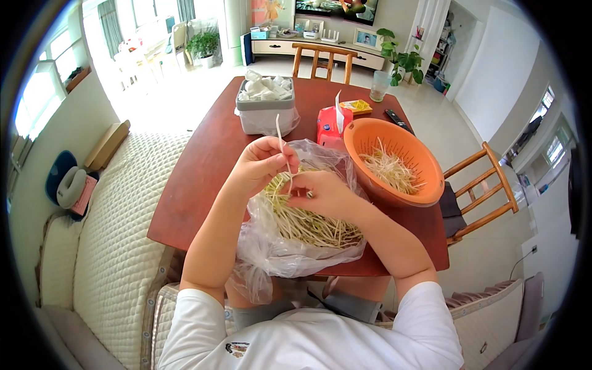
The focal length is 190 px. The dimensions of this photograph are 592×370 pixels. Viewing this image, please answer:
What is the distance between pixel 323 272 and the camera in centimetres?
34.3

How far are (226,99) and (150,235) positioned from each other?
54.9 cm

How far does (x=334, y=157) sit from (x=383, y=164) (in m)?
0.130

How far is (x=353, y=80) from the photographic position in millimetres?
2678

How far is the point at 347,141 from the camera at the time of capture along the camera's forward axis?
1.274ft

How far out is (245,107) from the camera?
0.430 metres

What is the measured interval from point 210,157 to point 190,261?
29.2 centimetres

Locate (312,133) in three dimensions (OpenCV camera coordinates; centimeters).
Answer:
(5.2, -17.4, 55.2)

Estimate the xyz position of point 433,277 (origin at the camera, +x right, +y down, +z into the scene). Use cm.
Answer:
(26.7, 16.9, 26.5)

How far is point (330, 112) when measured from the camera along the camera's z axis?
500 mm

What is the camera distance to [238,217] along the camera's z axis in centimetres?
31.2

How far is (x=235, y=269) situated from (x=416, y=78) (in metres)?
2.513

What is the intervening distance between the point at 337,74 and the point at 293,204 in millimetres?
2761

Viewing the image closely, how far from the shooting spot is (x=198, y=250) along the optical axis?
0.292 meters

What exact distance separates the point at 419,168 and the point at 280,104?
15.93 inches

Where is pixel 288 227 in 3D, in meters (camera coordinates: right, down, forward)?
(-0.012, 0.067, 0.344)

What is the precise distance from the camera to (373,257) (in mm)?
326

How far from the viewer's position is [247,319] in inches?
16.48
